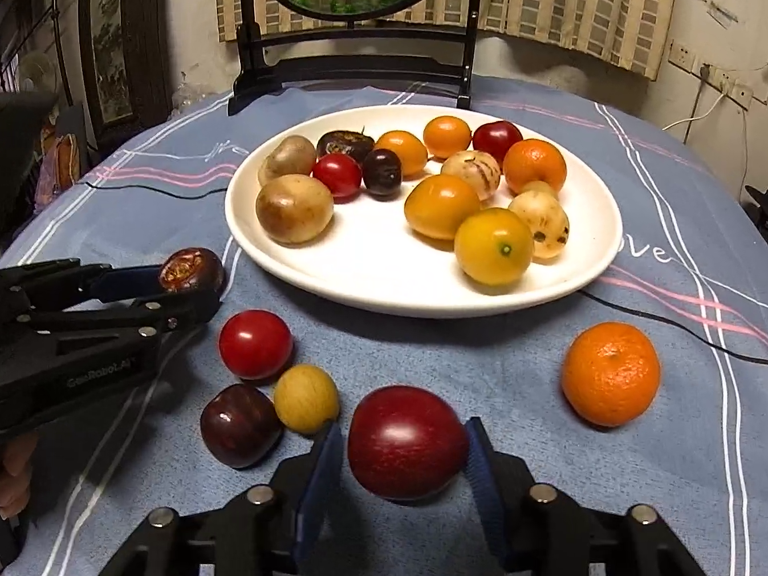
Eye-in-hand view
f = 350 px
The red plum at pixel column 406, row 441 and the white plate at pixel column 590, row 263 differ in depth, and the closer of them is the red plum.
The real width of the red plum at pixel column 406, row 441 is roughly 0.038 m.
